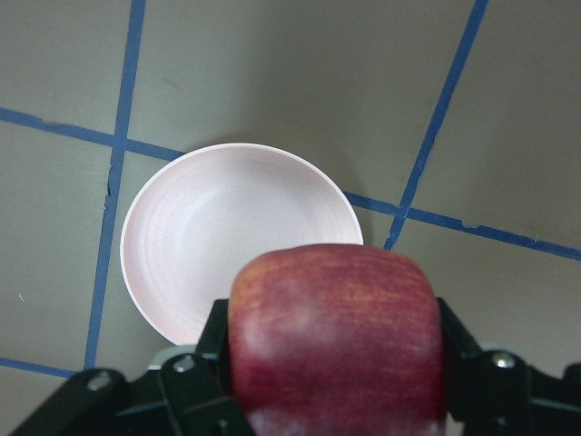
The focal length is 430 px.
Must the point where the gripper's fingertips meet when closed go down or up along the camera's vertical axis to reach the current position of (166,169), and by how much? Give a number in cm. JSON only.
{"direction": "up", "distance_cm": 7.4}

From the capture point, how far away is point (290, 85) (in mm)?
327

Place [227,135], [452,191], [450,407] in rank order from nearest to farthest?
[450,407]
[227,135]
[452,191]

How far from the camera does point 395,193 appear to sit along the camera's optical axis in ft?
1.178

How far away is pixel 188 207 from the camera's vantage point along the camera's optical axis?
0.349m

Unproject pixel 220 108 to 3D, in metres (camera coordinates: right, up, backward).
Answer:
(-0.061, 0.084, -0.330)

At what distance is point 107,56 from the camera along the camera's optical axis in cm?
31.5

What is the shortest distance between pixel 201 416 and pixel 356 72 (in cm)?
29.3

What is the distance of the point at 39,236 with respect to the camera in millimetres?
361

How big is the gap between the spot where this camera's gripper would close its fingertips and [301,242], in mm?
207

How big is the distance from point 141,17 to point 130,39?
0.058 ft

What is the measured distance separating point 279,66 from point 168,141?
0.344 ft

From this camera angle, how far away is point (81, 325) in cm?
39.2

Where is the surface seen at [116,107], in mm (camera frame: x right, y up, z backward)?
(-140, 84, -327)

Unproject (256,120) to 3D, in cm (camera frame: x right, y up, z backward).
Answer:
(-3.3, 7.6, -33.5)

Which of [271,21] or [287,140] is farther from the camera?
[287,140]

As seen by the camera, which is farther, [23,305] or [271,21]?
[23,305]

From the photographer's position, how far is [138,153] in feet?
1.115

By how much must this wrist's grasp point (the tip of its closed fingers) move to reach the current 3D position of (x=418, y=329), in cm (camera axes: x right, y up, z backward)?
(2.3, 0.6, 3.7)

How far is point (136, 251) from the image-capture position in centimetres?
34.8

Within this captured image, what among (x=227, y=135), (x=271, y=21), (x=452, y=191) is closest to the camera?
(x=271, y=21)

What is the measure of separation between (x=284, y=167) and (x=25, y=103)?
0.204 m

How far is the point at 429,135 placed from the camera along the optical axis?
0.344 metres

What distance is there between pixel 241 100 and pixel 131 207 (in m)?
0.118

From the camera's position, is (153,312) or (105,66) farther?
(153,312)

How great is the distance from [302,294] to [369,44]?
0.254 m

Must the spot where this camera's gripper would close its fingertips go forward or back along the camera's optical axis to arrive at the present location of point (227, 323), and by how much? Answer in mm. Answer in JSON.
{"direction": "back", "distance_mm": 25}
